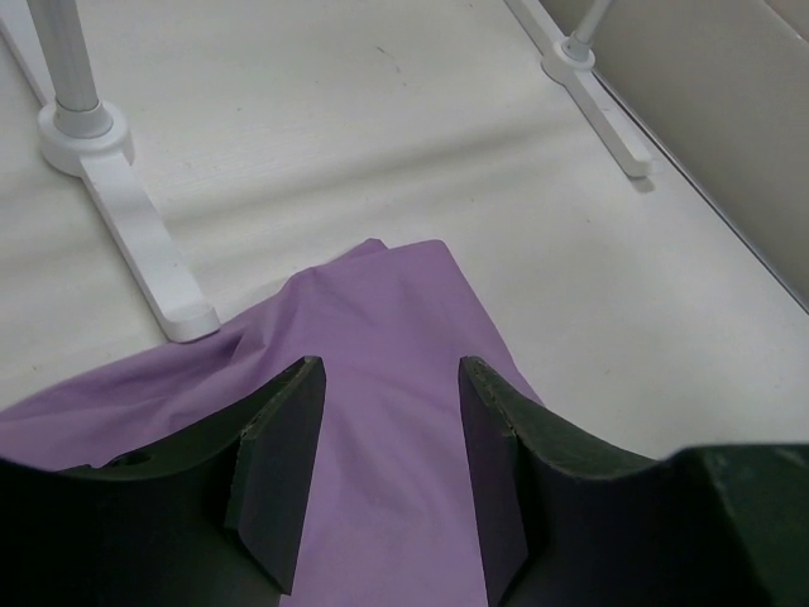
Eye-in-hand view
Looking at a transparency of this image from its reverse side, is the stand @ [139, 247] to the right or left? right
Which way should the stand @ [139, 247] be pushed to move it toward the nearest side edge of the photo, right or left? left
